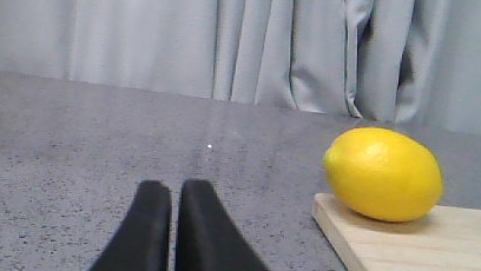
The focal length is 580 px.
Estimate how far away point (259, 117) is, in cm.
72.4
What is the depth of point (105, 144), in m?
0.557
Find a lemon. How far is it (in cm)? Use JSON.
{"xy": [383, 174], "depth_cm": 39.1}
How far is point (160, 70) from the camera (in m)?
0.781
